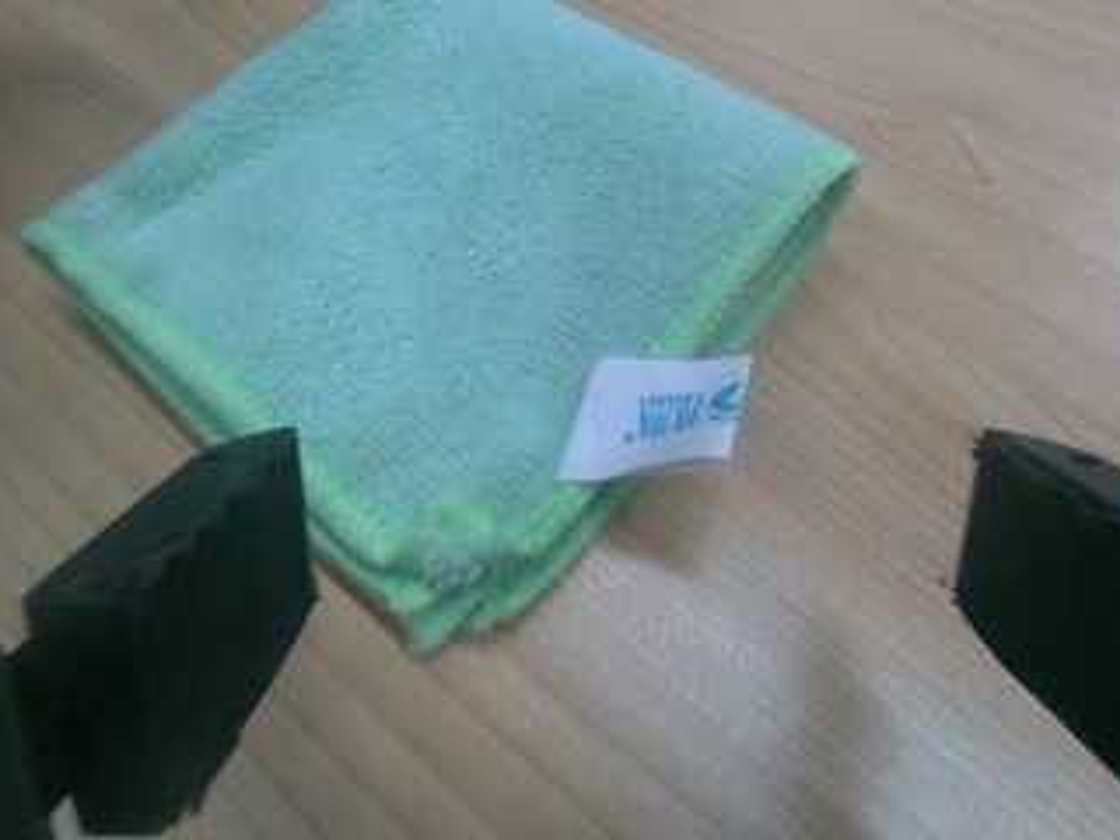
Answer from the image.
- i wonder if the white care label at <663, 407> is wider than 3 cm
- nope
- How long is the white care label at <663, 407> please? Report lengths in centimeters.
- Probably 2.7 cm.
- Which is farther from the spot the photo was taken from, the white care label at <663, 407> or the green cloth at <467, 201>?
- the green cloth
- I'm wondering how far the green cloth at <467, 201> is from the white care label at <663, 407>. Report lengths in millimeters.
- Roughly 61 mm.
